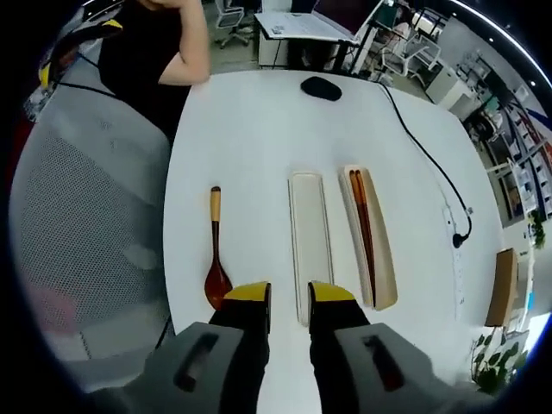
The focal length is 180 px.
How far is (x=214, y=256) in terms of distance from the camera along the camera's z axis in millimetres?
230

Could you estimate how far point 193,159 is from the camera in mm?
286

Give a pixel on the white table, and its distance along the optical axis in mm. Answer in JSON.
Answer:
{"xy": [250, 129], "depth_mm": 321}

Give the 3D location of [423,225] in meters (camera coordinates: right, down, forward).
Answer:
(0.287, 0.050, 0.295)

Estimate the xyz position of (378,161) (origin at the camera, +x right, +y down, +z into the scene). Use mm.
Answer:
(190, -81, 332)

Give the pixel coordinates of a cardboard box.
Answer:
(504, 290)

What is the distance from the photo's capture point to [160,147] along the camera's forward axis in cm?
30.7

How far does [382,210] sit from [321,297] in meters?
0.258

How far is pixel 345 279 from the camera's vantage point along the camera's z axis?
0.244 m

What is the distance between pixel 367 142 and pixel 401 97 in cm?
36.1

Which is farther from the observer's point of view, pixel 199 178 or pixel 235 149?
pixel 235 149

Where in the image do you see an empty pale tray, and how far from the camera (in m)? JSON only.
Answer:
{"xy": [310, 233], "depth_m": 0.264}

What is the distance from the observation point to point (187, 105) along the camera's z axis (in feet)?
1.096

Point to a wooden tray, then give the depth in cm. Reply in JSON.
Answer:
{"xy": [385, 259], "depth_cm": 24.7}

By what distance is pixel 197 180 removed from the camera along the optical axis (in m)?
0.273

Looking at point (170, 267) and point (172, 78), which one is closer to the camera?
point (170, 267)

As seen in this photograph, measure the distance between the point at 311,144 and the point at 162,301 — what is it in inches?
14.99

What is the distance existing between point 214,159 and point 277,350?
0.321m

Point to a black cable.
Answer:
[424, 153]

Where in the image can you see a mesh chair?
[78, 216]

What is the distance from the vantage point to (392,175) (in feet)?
1.067

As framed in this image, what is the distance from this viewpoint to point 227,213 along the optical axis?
0.260m

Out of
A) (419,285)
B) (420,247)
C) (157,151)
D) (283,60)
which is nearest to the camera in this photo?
(419,285)
